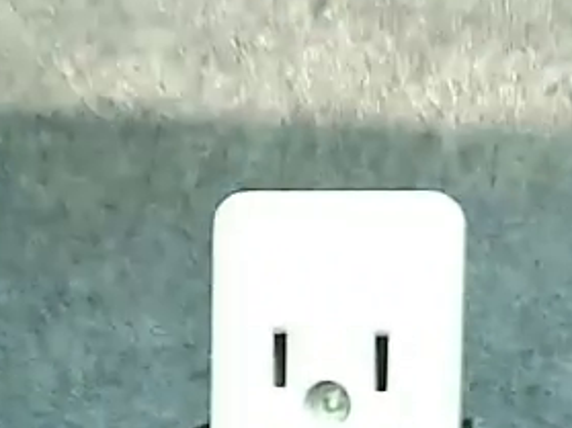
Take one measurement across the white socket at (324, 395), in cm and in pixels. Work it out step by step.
True span ≈ 3.3 cm
Opposite edges: (209, 393), (459, 398)
Span in pixels = √((459 - 209)² + (398 - 393)²) = 250 px
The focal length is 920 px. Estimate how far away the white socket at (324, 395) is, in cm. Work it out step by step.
Distance from the camera = focal length · true span / span in pixels = 920 · 3.3 / 250 = 12.1 cm
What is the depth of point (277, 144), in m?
0.219
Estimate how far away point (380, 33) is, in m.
0.210
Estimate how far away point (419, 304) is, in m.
0.117
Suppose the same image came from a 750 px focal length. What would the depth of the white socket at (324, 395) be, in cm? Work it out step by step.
Distance from the camera = focal length · true span / span in pixels = 750 · 3.3 / 250 = 9.9 cm
